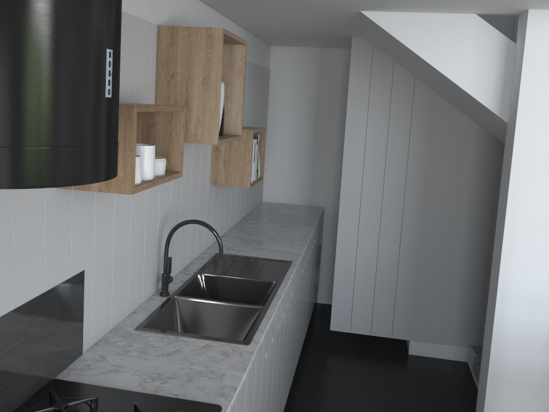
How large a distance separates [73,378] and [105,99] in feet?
3.60

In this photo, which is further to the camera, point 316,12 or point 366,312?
point 366,312

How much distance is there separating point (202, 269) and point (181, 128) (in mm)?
1143

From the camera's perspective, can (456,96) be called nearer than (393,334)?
Yes

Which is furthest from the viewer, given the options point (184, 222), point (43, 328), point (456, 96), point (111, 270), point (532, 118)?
point (456, 96)

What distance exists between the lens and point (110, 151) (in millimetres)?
1079

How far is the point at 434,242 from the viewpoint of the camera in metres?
4.07

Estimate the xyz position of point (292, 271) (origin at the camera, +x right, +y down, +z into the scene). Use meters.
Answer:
(0.10, 0.35, 3.05)

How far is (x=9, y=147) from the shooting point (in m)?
0.91

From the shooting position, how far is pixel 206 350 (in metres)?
2.04

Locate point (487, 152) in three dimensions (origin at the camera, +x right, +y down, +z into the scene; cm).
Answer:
(148, -37, 390)

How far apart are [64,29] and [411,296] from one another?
3.64 meters

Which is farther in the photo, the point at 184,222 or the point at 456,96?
the point at 456,96

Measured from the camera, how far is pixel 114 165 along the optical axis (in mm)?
1108

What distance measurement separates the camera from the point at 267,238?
3.77m

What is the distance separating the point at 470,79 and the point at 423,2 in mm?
520

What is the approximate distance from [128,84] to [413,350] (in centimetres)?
307

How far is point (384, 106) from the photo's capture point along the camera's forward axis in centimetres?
397

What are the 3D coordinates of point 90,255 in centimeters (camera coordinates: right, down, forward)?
(-63, 17, 193)

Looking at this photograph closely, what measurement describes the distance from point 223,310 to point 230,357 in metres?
0.52

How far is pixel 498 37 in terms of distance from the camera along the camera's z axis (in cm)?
281

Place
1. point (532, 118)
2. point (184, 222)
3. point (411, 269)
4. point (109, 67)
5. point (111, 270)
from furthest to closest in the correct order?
point (411, 269) → point (532, 118) → point (184, 222) → point (111, 270) → point (109, 67)

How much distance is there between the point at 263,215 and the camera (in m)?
4.49
